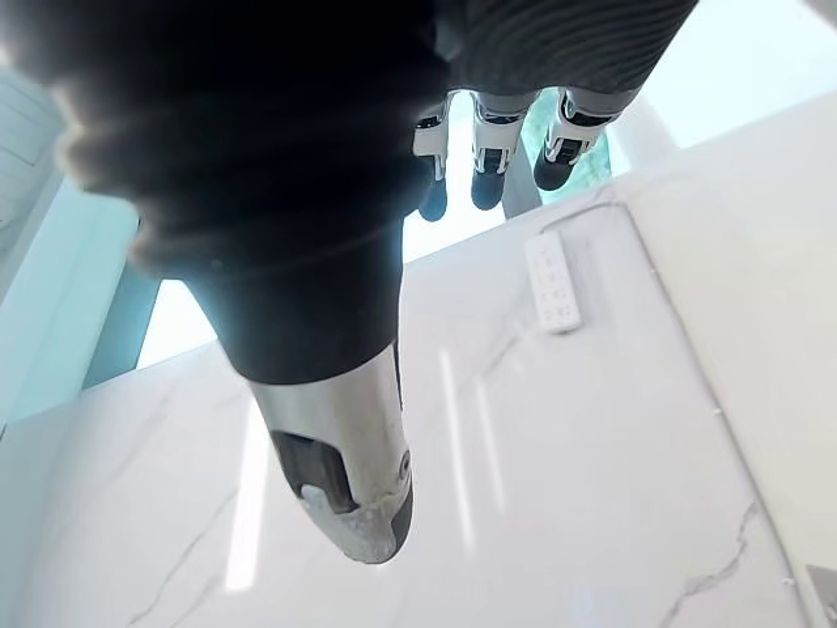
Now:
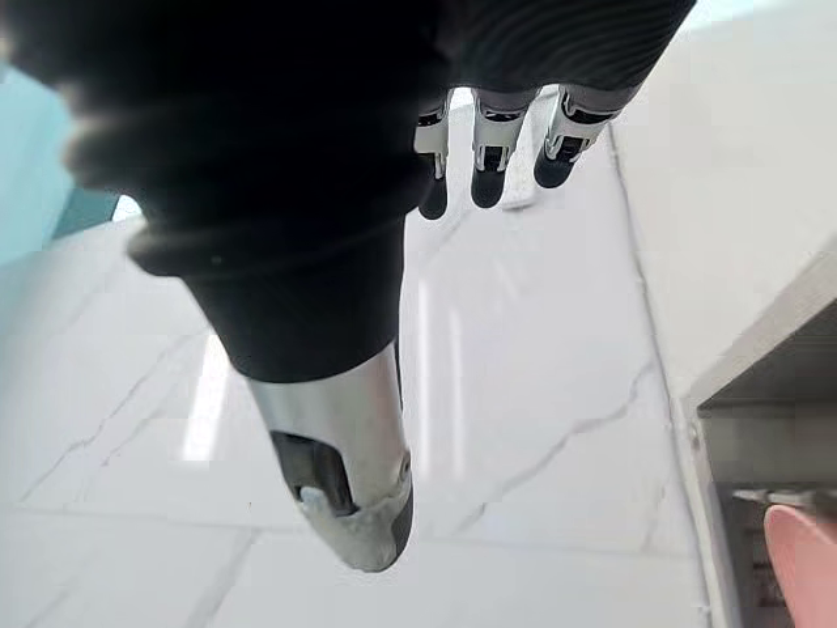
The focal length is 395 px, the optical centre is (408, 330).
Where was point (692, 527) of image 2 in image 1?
out of view
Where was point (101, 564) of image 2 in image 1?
out of view
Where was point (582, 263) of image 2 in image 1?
[649, 392]
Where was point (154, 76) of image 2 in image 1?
on the gripper
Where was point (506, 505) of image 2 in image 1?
out of view
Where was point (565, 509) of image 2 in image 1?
out of view
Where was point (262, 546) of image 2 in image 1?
out of view
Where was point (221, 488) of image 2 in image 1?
out of view
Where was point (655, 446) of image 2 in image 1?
[780, 605]
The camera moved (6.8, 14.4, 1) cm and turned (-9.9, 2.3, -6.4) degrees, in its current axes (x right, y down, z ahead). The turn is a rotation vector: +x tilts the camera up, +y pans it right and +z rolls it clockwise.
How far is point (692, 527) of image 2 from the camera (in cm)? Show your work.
Same point in image 1: out of view, so can't triangulate
Estimated depth ≈ 49.8 cm
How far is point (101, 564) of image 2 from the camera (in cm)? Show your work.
Same point in image 1: out of view, so can't triangulate
Estimated depth ≈ 83.3 cm
